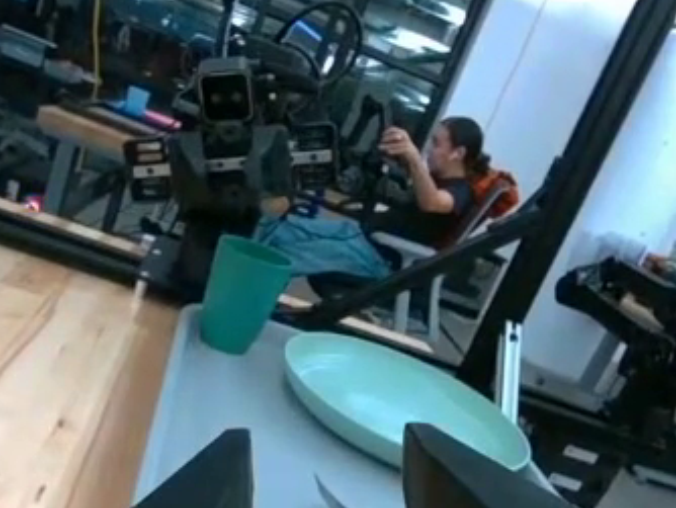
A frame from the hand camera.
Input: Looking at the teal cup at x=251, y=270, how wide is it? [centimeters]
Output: 6.9 centimeters
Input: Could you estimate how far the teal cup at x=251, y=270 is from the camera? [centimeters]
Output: 61.8 centimeters
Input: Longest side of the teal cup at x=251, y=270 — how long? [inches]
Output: 4.6 inches
